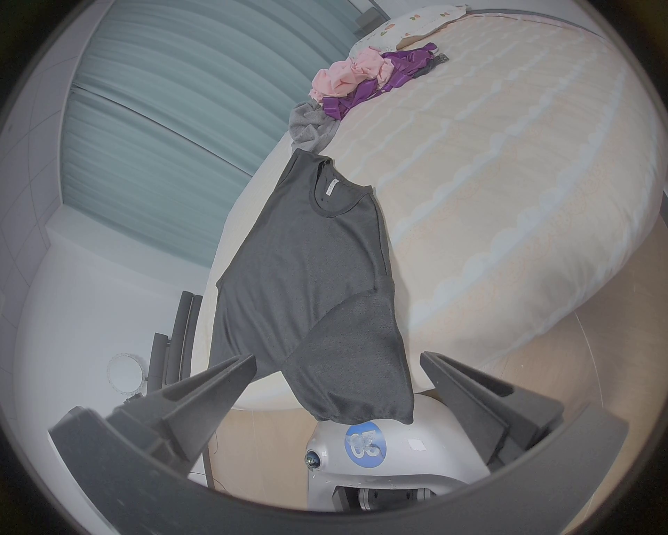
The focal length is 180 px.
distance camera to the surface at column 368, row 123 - 29.9 cm
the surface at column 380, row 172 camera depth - 22.5 cm
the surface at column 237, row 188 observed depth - 158.9 cm
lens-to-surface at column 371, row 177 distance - 23.5 cm
